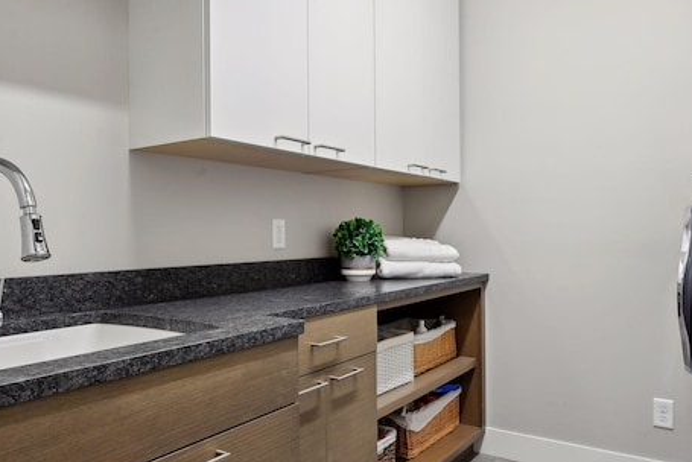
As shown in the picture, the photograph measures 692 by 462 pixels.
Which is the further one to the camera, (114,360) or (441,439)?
(441,439)

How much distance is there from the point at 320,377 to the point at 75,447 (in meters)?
0.78

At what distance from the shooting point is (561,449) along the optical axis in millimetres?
2484

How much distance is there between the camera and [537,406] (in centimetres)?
256

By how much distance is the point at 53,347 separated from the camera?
134cm

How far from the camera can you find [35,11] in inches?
57.5

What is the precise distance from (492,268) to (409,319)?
533 millimetres

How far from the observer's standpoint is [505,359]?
2.65 metres

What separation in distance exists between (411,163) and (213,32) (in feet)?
3.60

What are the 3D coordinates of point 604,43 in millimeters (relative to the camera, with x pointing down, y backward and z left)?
(-818, -2427, -1127)

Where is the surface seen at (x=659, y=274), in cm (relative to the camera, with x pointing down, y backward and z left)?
(18, -230, -130)

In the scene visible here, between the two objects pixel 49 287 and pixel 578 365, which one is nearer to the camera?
pixel 49 287

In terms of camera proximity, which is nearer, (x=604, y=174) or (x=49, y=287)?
(x=49, y=287)

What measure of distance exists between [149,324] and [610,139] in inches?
79.7

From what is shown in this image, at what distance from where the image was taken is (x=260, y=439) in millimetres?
1181

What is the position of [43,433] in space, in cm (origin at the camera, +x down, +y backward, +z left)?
(30, -82, 45)

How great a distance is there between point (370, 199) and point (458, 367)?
0.89 metres

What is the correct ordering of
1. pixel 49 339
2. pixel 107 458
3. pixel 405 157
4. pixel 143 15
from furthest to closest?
pixel 405 157 → pixel 143 15 → pixel 49 339 → pixel 107 458

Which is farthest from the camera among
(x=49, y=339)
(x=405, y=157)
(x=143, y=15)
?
(x=405, y=157)

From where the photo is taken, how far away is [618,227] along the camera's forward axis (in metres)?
2.39

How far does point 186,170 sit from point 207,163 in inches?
3.8

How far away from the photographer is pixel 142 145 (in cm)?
165

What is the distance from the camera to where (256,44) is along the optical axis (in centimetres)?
162
